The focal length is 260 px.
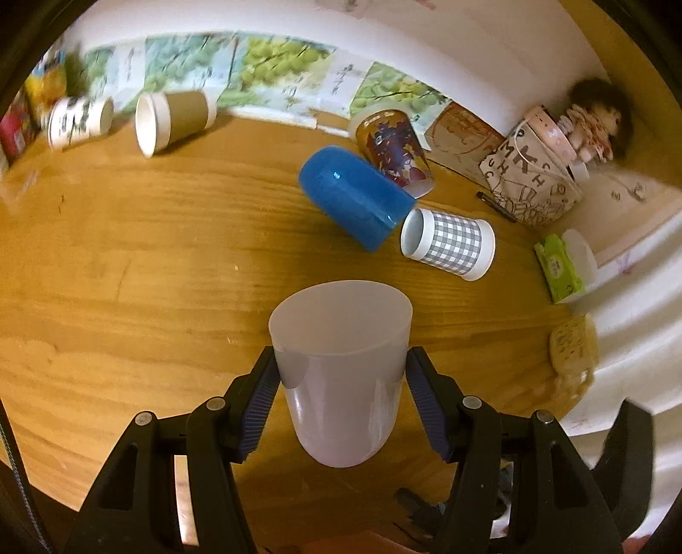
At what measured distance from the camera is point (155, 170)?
20.0cm

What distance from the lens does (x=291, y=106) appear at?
1.047ft

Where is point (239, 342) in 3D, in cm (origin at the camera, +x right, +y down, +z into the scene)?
(-7.4, 4.1, 17.5)

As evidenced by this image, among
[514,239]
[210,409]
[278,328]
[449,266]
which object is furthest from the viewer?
[514,239]

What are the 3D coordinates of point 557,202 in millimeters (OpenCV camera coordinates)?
(445, -171, 384)

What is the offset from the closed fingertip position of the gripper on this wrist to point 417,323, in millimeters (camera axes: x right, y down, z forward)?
(73, 2, 111)

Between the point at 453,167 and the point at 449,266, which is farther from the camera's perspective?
the point at 453,167

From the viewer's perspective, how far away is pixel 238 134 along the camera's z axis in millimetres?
260

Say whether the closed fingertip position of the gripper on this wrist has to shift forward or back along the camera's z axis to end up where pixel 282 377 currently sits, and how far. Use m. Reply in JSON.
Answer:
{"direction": "back", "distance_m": 0.031}

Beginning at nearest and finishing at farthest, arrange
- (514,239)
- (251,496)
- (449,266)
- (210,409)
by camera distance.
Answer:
(210,409), (251,496), (449,266), (514,239)

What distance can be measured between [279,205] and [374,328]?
186 millimetres

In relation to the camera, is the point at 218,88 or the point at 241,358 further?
the point at 218,88

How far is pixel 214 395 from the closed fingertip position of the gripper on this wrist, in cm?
9.9

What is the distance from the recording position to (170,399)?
139 mm

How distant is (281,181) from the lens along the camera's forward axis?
252 millimetres

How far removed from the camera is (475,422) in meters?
0.061

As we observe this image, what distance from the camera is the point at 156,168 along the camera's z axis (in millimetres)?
201

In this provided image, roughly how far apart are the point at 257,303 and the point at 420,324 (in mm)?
149

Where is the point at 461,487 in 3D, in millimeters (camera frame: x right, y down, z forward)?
(26, 44, 40)

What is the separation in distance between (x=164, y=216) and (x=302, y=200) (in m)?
0.136

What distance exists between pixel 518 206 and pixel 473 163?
13.8 centimetres

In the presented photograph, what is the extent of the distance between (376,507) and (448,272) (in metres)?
0.256

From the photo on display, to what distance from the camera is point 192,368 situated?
0.505 feet

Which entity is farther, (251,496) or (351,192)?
(351,192)

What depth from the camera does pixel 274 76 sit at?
29.9 centimetres

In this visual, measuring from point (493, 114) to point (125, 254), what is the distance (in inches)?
23.38

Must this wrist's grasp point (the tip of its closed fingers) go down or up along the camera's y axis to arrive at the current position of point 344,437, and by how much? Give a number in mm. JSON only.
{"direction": "down", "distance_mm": 29}
